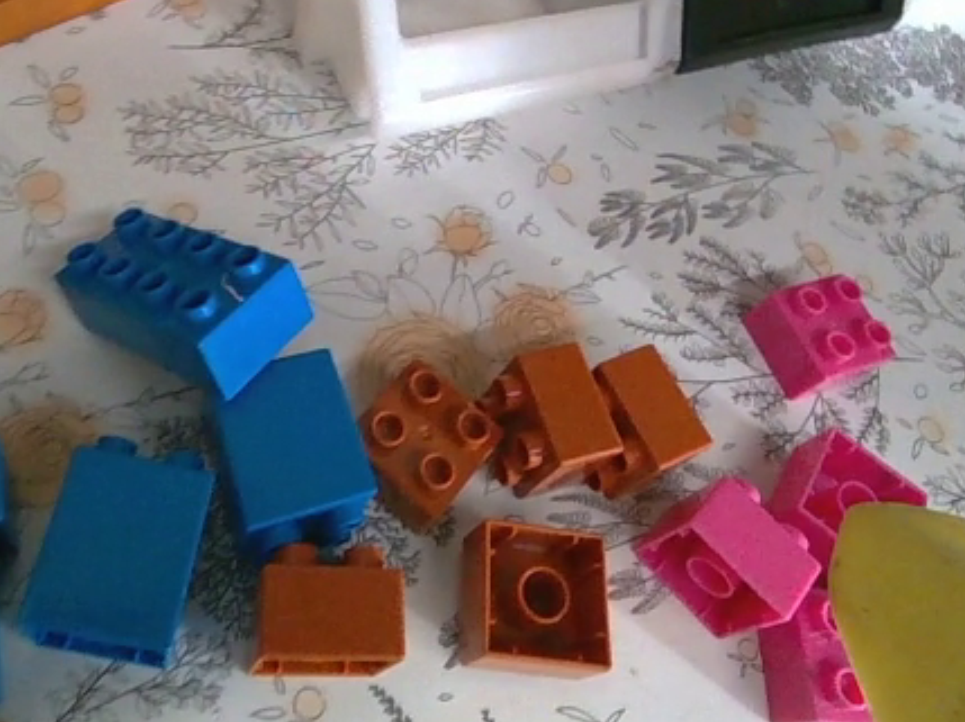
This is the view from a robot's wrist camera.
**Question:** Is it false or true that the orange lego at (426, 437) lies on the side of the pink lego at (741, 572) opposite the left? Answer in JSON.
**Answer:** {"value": "false"}

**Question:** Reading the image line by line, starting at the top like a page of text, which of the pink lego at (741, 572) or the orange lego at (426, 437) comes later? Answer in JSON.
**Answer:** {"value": "the pink lego"}

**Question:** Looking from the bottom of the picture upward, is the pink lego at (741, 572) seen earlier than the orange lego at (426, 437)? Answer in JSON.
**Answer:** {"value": "yes"}

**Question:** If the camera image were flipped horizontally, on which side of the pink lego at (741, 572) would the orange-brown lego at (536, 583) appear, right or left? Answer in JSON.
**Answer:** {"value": "right"}

